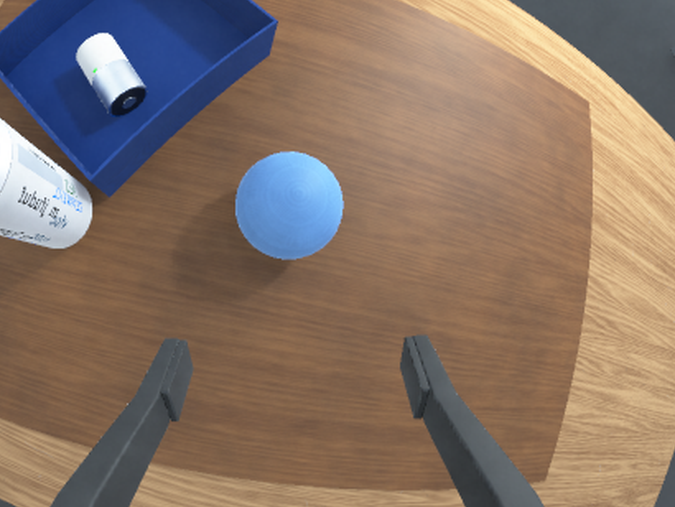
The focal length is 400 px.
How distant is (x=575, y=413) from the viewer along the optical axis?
36.7 cm

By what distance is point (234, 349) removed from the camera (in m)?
0.274

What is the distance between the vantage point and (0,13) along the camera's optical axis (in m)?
0.231

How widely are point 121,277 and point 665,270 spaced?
651 mm

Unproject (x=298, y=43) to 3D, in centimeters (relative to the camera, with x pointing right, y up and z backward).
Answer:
(-3.0, 17.8, -30.8)

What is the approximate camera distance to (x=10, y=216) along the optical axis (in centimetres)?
14.5

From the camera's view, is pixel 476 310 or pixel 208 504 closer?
pixel 208 504

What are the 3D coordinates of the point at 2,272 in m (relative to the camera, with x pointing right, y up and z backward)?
(-0.250, -0.012, -0.226)

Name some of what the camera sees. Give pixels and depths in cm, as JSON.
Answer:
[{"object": "battery", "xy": [111, 74], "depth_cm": 22.9}, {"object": "can", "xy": [5, 185], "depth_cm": 12.8}, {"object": "tray", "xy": [157, 37], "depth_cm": 27.2}, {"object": "ball", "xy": [288, 204], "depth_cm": 22.3}]

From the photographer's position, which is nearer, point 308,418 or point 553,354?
point 308,418

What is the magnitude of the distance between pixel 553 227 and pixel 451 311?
0.152 metres

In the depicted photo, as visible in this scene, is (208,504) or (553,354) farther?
(553,354)

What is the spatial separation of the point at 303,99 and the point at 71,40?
208 mm

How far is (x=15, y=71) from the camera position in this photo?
9.21 inches

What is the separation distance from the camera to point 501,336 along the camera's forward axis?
33.9cm

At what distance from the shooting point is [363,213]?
31.0 centimetres

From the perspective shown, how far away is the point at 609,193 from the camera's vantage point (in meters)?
0.408

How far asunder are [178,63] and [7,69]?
0.154 m
